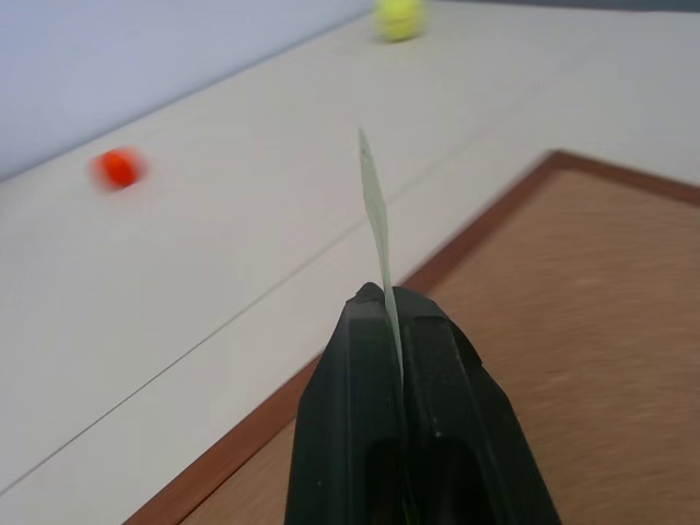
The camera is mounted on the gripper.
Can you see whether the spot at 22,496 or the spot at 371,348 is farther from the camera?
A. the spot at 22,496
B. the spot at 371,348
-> A
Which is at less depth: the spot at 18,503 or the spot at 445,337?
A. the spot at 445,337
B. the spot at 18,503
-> A
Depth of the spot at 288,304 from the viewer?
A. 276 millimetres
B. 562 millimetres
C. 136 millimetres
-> A
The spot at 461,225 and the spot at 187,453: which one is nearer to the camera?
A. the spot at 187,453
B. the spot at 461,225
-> A
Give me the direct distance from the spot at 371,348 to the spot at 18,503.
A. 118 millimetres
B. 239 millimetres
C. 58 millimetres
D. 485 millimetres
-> B
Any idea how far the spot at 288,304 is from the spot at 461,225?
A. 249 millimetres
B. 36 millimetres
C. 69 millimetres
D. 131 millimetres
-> D
